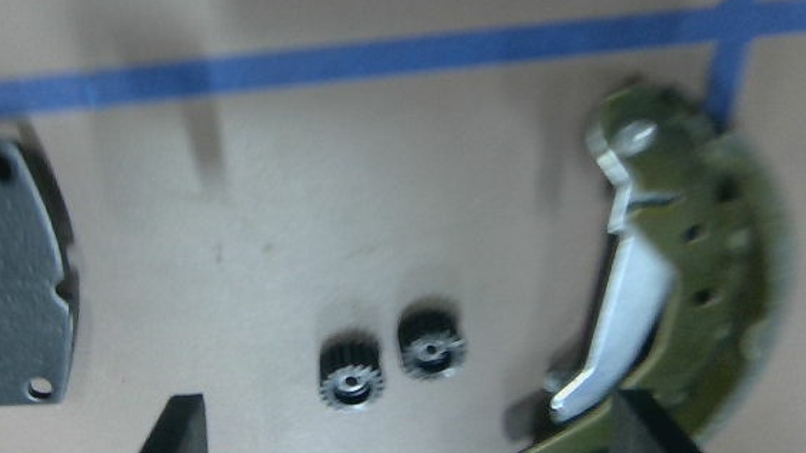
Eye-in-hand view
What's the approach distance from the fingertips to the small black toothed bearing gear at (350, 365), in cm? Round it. Approx. 5 cm
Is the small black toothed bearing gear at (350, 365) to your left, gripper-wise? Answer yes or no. Yes
